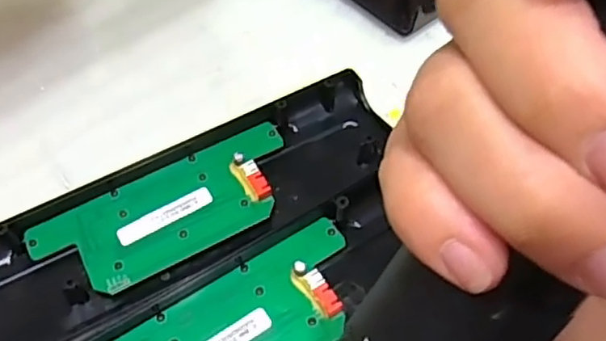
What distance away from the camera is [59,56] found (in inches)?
15.49

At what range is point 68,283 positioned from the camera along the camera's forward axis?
0.296 meters

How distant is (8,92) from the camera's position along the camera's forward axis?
0.378 m

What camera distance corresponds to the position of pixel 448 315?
0.124 metres

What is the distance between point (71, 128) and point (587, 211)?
0.321m

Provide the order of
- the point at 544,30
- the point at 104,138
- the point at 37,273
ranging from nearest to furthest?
1. the point at 544,30
2. the point at 37,273
3. the point at 104,138

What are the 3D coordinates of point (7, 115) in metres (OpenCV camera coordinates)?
(-0.179, -0.034, 0.368)

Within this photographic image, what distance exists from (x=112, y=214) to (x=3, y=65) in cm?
15.7

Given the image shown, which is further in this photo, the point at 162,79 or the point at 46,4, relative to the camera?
the point at 46,4

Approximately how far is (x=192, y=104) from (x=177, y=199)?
70 millimetres

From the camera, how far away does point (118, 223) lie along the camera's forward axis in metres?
0.306

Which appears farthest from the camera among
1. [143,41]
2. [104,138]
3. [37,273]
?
[143,41]

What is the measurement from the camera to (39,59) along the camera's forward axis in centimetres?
39.4

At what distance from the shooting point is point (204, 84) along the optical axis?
36.5cm

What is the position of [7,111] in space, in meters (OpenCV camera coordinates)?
(-0.180, -0.036, 0.370)

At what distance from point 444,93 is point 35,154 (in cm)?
30.2

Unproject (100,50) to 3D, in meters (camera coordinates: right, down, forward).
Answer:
(-0.131, -0.077, 0.392)

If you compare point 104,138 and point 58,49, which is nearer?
point 104,138

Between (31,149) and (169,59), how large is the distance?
0.098m

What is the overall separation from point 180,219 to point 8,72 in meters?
0.175

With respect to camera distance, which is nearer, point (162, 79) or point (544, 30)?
point (544, 30)

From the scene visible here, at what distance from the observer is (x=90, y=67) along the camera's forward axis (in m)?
0.385

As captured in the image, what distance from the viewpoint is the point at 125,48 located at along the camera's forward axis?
391 mm
